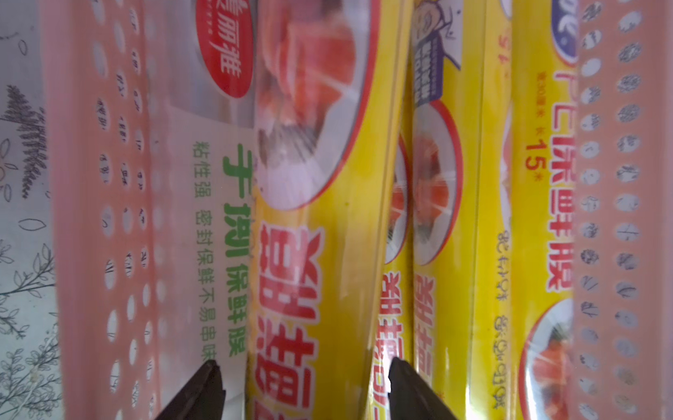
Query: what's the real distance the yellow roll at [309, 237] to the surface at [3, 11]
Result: Around 18.1 cm.
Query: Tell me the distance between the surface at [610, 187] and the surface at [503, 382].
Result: I get 13.0 cm.
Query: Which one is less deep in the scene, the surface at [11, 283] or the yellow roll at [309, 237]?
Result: Going with the yellow roll at [309, 237].
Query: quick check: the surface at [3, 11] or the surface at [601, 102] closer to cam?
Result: Pretty sure it's the surface at [3, 11].
